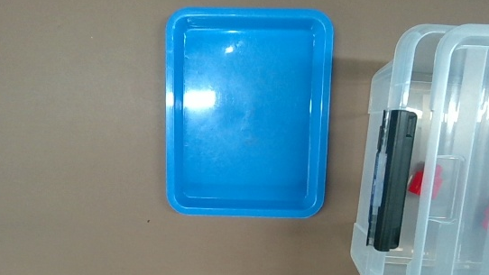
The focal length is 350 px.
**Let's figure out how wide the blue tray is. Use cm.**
Roughly 26.7 cm

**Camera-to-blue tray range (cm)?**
Roughly 58.3 cm

